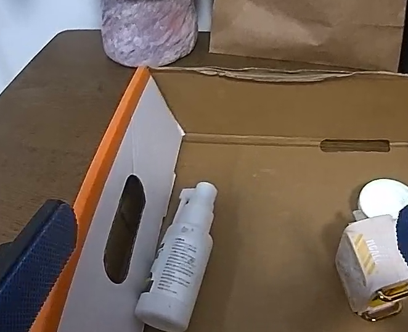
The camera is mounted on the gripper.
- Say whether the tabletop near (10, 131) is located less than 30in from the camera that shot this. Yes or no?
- Yes
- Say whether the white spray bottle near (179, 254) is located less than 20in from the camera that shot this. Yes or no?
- Yes
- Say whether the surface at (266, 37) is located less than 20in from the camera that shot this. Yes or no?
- Yes
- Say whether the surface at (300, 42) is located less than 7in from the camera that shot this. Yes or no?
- No
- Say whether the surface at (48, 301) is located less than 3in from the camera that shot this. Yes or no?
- No
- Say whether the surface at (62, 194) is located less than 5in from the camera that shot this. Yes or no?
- No
